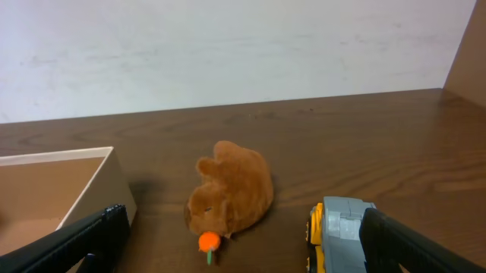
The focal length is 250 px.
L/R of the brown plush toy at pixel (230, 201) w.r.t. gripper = left
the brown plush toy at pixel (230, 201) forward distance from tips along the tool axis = 133 millimeters
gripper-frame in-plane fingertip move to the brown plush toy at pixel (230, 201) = left: 12 millimeters and down: 98 millimeters
